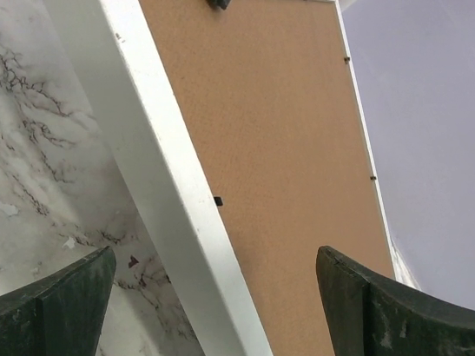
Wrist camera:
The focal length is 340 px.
### how far in front of the tool tip is the brown fibreboard backing, along the approach
I need it in millimetres.
110 millimetres in the pointing direction.

### how far in front of the tool tip is the white frame bar at 104,34, along the approach
I need it in millimetres.
35 millimetres in the pointing direction.

### How should I move, left or right, to get my gripper in line with the white frame bar at 104,34?
My answer: left.

### Does the brown fibreboard backing appear on the left or right relative to the tool tip?
That's right.

